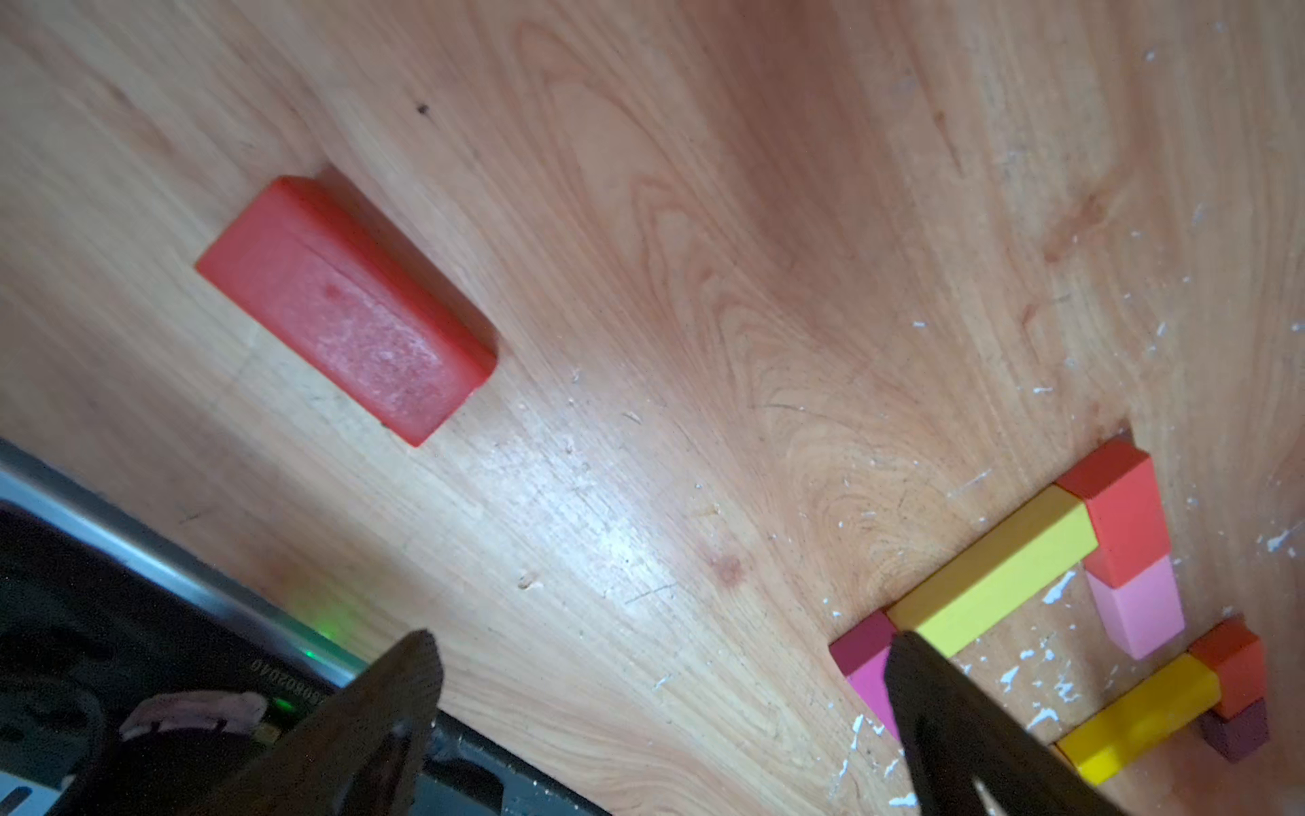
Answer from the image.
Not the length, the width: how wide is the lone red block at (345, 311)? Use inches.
Somewhere near 1.2 in.
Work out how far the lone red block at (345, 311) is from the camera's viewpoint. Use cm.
That's 11.1 cm.
